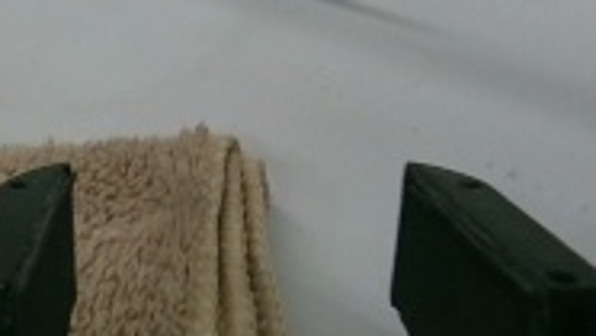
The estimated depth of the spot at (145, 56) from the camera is 18.3 centimetres.
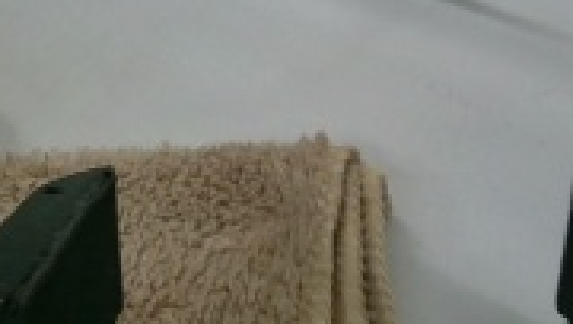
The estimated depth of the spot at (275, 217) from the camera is 13.7 centimetres.
